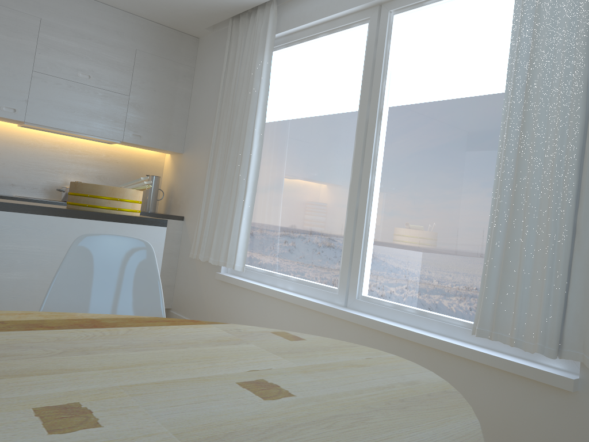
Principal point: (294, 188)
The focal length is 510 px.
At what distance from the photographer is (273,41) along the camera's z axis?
397cm

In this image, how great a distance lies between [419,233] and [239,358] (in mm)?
1943

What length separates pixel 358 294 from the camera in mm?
3069

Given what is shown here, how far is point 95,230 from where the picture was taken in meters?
2.47

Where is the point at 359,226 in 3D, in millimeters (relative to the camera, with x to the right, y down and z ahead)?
(399, 230, 3114)

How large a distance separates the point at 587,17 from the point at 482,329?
1.39 meters

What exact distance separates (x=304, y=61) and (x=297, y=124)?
48cm

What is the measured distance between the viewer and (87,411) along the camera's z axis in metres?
0.69

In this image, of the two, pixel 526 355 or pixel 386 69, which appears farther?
pixel 386 69

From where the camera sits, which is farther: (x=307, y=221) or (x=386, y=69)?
(x=307, y=221)

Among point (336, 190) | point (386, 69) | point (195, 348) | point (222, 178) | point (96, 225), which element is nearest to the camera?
point (195, 348)

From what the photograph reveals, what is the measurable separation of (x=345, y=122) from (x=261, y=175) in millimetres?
955

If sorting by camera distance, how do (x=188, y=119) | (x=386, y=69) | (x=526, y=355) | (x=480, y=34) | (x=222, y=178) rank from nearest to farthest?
(x=526, y=355)
(x=480, y=34)
(x=386, y=69)
(x=222, y=178)
(x=188, y=119)

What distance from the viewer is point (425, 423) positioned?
81 cm

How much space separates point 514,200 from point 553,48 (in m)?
0.68

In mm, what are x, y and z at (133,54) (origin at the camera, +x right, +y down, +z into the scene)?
(-1453, -1215, 4602)

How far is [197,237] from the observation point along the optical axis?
4.32 meters

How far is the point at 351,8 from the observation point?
132 inches

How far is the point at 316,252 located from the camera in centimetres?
343

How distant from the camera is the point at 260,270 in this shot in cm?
385

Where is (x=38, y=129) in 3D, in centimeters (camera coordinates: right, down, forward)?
(-219, -51, 436)

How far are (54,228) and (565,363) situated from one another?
2.31 metres

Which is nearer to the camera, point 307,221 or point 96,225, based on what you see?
point 96,225
